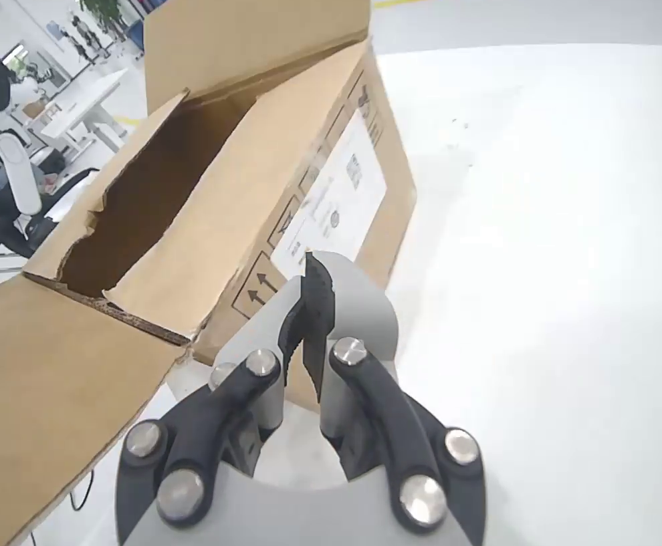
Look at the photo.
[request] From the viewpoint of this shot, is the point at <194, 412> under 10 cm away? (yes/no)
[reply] Yes.
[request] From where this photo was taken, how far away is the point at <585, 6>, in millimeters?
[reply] 1391 mm.
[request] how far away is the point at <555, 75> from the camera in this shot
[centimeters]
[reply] 35.3 cm.
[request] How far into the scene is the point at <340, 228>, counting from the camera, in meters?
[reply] 0.225 m.
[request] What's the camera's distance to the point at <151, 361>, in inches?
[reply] 5.6 in.
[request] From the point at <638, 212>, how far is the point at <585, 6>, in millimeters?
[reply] 1859 mm.
